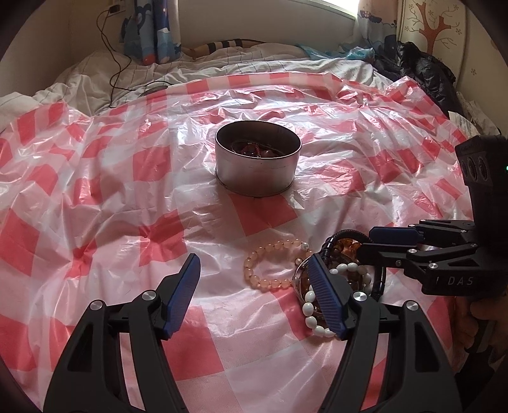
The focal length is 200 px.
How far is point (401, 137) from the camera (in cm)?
32.2
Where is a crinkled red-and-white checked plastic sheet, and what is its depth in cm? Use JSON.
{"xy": [95, 197], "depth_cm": 19.9}
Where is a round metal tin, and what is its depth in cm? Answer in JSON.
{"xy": [257, 172], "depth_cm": 18.9}
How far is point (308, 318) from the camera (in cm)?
11.8
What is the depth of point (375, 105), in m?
0.490
